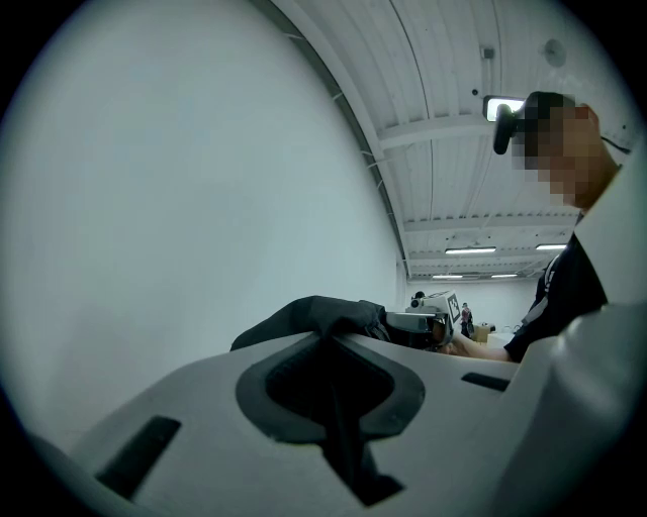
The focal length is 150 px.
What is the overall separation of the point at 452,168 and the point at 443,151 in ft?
0.993

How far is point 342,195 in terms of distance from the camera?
0.919m

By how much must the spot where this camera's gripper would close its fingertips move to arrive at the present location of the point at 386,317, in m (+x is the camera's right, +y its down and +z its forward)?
(0.090, 0.039, 0.108)

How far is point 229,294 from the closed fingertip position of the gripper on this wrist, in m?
0.316

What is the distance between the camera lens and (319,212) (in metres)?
0.693

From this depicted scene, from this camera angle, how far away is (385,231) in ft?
7.001

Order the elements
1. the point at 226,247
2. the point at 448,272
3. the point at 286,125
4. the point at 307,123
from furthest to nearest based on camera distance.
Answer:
the point at 448,272 > the point at 307,123 > the point at 286,125 > the point at 226,247

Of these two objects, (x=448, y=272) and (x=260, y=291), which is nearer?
(x=260, y=291)

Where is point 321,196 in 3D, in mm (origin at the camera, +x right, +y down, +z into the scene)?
(-8, -303, 715)

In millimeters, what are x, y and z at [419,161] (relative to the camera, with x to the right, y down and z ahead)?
(1140, -1163, 1467)

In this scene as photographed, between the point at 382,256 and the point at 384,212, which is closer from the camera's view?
the point at 382,256

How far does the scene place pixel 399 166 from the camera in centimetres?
161.3

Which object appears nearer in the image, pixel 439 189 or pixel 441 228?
pixel 439 189

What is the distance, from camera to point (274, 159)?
0.460m

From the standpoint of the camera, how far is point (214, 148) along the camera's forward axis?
0.284 metres

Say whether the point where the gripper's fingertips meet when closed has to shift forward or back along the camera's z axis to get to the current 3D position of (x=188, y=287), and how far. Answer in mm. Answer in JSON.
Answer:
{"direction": "forward", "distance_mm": 135}

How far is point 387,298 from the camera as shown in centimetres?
208.0

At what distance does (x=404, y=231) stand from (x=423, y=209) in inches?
24.48

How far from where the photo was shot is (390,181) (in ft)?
5.425

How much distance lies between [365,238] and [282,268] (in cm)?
95.4

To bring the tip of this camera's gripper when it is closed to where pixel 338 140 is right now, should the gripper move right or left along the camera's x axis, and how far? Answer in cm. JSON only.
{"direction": "right", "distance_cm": 9.6}

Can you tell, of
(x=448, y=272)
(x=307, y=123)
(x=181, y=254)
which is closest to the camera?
(x=181, y=254)

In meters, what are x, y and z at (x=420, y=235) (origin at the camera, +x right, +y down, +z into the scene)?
(2.245, -0.521, 3.191)

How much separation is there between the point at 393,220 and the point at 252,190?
9.009 feet

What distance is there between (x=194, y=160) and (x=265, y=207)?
8.98 inches

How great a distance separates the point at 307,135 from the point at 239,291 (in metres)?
0.756

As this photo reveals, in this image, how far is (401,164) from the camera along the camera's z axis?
5.176ft
